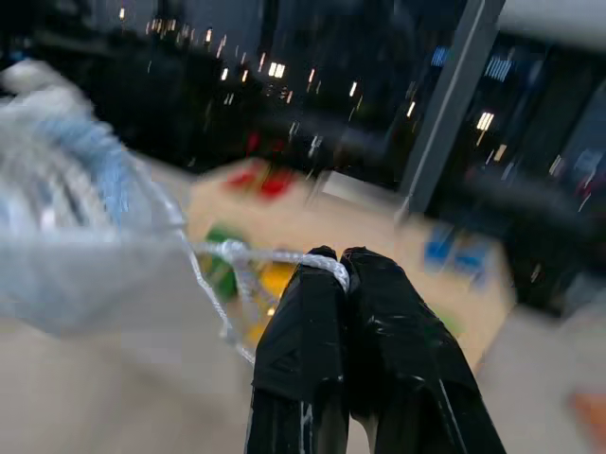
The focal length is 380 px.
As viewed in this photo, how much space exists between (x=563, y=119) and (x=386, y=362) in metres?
0.970

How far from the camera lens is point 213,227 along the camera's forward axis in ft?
1.230

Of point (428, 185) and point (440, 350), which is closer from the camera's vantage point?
point (440, 350)

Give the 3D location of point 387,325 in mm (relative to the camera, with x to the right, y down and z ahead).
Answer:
(15, 17, 62)

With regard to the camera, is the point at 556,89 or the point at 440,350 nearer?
the point at 440,350

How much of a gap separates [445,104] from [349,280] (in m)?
0.844

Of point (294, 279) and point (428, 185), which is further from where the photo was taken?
point (428, 185)

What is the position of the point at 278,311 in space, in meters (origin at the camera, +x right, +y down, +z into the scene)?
(-0.004, 0.016, 0.069)

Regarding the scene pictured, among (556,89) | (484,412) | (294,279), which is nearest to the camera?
(484,412)

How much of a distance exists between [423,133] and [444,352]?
855 mm

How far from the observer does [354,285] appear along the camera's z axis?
7.5 centimetres

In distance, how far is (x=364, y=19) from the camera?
0.843 meters

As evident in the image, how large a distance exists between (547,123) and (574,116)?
0.051 m

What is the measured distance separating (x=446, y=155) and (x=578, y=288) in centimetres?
44.0

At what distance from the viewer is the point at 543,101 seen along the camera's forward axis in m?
0.803

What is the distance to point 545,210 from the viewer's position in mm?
861

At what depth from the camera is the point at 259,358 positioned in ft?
0.198

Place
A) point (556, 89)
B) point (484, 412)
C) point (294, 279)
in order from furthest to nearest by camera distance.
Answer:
point (556, 89) → point (294, 279) → point (484, 412)

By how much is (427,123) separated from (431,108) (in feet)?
0.108

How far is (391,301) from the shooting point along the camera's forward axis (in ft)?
0.222

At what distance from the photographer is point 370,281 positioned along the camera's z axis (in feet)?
0.239

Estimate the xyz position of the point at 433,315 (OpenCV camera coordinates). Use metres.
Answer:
(0.025, 0.016, 0.069)

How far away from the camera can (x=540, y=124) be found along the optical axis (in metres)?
0.817
